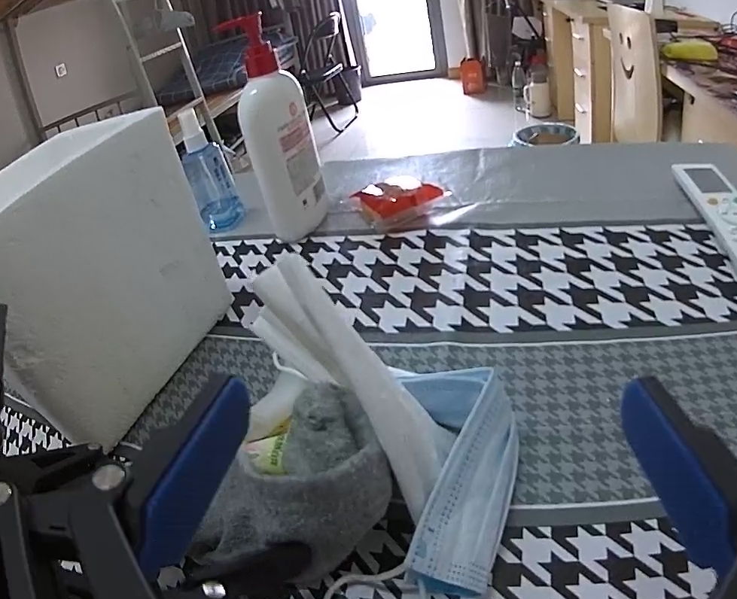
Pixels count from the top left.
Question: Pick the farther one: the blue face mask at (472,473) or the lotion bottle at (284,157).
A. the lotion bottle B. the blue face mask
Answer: A

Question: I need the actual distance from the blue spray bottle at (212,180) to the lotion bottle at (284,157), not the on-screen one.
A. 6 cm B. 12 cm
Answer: B

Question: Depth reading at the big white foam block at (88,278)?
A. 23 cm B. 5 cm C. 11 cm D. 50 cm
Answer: A

